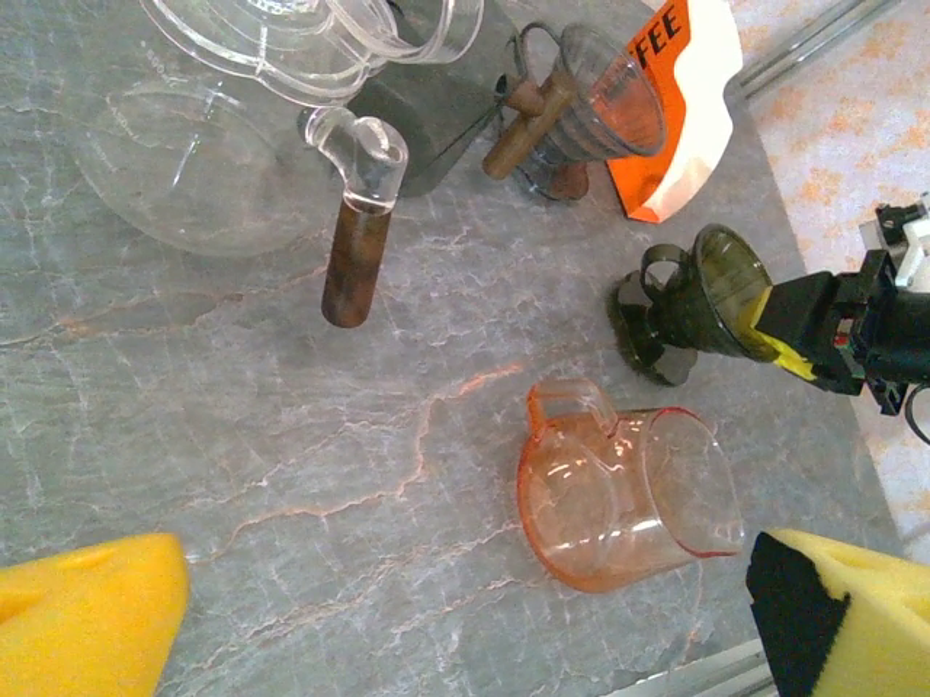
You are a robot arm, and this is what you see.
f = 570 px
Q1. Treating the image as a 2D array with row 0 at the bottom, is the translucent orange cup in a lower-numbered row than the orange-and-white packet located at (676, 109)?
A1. yes

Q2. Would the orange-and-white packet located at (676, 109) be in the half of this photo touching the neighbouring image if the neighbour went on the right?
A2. yes

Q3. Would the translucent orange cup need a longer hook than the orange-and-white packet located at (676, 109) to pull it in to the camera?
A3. no

